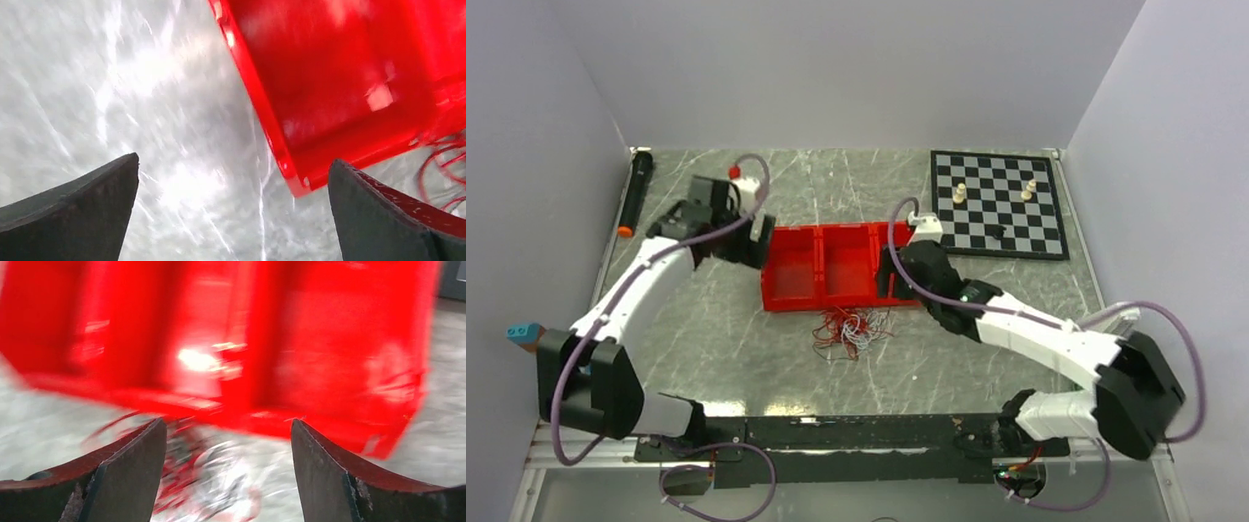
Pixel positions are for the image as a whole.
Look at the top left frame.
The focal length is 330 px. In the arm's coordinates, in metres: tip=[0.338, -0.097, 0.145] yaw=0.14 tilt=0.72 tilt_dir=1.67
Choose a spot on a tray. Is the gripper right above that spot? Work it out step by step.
Tray: pixel (357, 63)
Going straight down, the gripper lands at: (234, 118)
Offset right in the image ≈ 0.104 m
Offset up in the image ≈ 0.048 m
Image right, in the arm's axes = (cos(yaw), sin(yaw)) = (cos(0.14), sin(0.14)) = (0.990, 0.140)
Image up, in the arm's axes = (-sin(yaw), cos(yaw)) = (-0.140, 0.990)
Move = offset right × image right + offset up × image up = 0.104 × (0.990, 0.140) + 0.048 × (-0.140, 0.990) = (0.096, 0.062) m
Goal = tip + move = (0.338, -0.097) + (0.096, 0.062) = (0.434, -0.035) m
Distance to move = √(0.096² + 0.062²) = 0.114 m
Lined up (within 0.02 m)? 0.114 ≥ 0.02, so no
